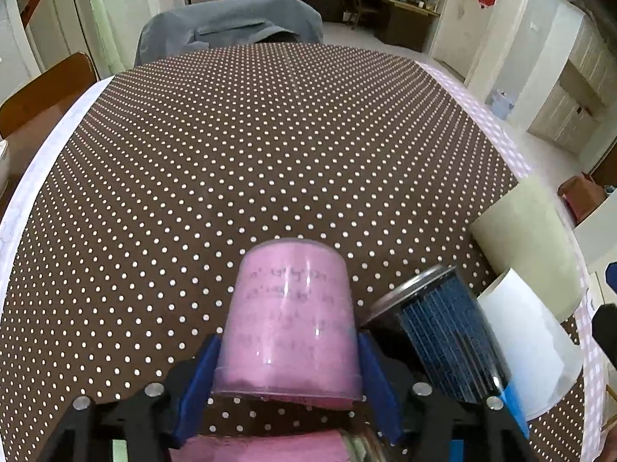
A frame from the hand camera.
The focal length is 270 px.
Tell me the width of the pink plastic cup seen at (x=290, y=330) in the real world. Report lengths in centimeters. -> 5.3
